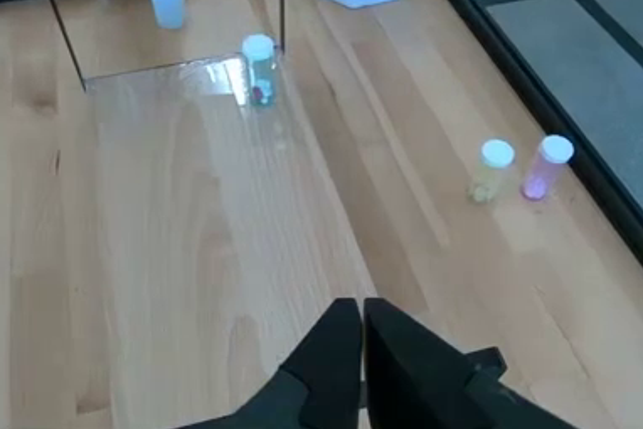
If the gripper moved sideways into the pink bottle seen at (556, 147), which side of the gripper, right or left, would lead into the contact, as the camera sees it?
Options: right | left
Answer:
right
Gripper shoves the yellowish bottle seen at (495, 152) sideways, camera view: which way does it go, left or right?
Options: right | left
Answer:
right
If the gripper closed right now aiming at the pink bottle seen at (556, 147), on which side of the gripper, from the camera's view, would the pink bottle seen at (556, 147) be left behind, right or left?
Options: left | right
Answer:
right
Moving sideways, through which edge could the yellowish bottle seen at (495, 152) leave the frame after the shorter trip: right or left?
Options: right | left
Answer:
right
